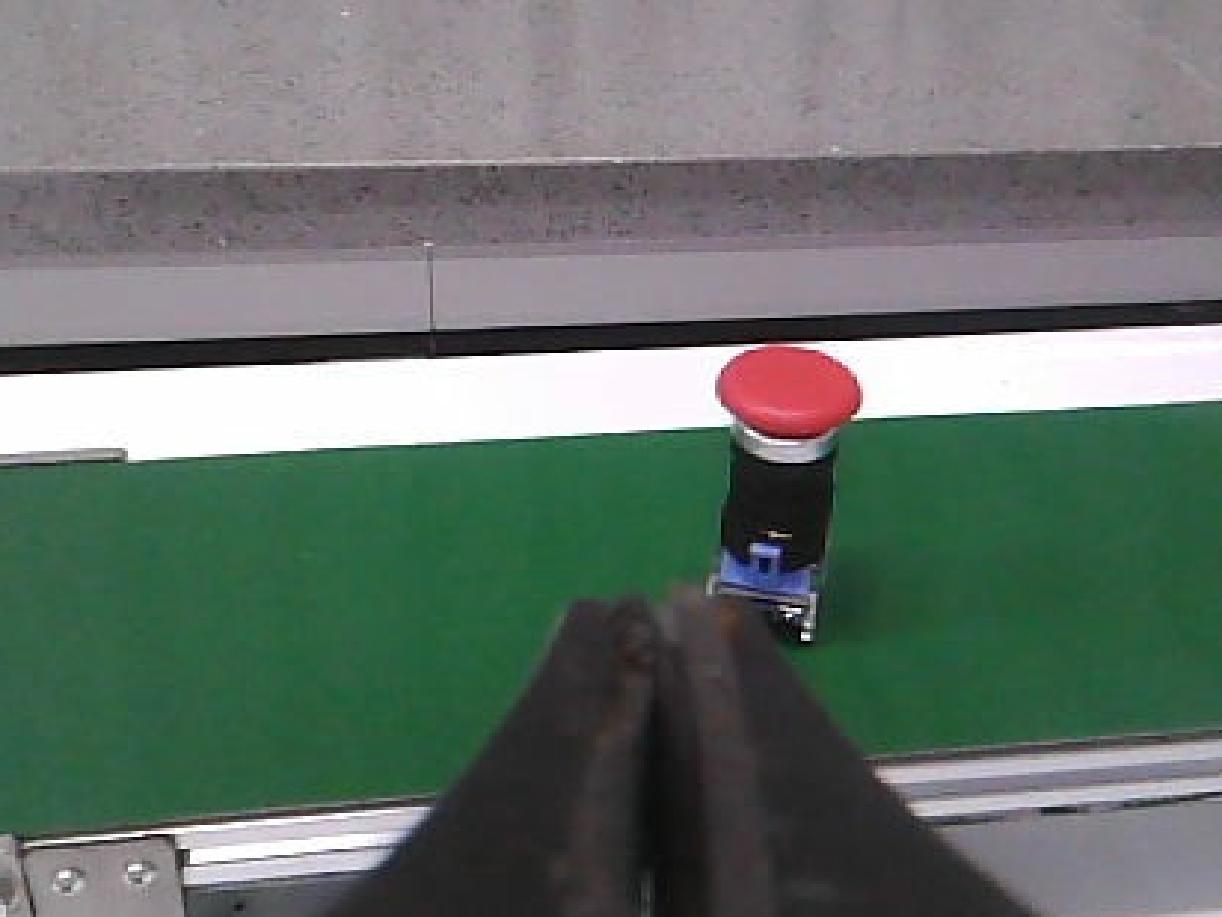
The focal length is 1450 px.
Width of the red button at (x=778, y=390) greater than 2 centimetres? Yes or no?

Yes

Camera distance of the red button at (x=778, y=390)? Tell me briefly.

It's about 36.0 centimetres away.

